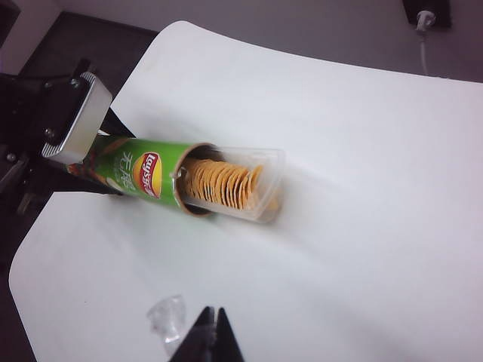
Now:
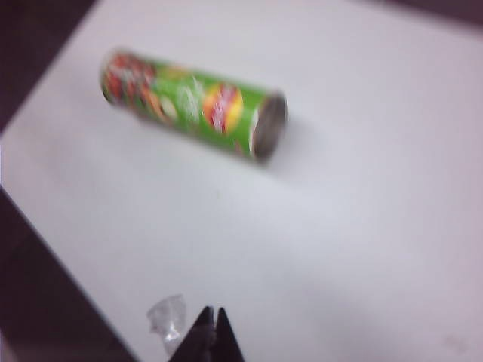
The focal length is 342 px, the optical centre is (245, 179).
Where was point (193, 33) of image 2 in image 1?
[188, 115]
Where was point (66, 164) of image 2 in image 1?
[68, 268]
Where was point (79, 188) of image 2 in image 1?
[76, 296]
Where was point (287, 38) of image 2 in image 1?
[282, 108]
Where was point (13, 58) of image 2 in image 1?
hidden
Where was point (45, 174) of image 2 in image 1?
[51, 279]
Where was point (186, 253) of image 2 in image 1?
out of view
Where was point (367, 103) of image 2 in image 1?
[384, 185]
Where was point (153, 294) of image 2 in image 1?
out of view
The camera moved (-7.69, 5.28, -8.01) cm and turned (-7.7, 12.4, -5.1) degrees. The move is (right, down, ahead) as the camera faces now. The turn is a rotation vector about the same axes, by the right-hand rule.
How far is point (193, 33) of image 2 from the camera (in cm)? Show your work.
Same point in image 1: (188, 115)
Lens distortion: small
Corrected for the turn = (188, 115) rotated by (7.7, -12.4, 5.1) degrees = (113, 51)
Disparity in x = 113 - 193 = -80 px
Pixels from centre = 113 - 245 = -132 px
Depth = (focal length * move right - pixels from centre * move ahead) / disparity = (342 * (-7.69) - (-132) * (-8.01)) / (-80) = (-2629.98 - 1057.32) / (-80) = -3687.3 / (-80) = 46.1 cm
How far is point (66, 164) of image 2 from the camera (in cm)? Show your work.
Same point in image 1: (68, 268)
Lens distortion: small
Corrected for the turn = (68, 268) rotated by (7.7, -12.4, 5.1) degrees = (-40, 209)
Disparity in x = -40 - 66 = -106 px
Pixels from centre = -40 - 245 = -285 px
Depth = (focal length * move right - pixels from centre * move ahead) / disparity = (342 * (-7.69) - (-285) * (-8.01)) / (-106) = (-2629.98 - 2282.85) / (-106) = -4912.83 / (-106) = 46.3 cm
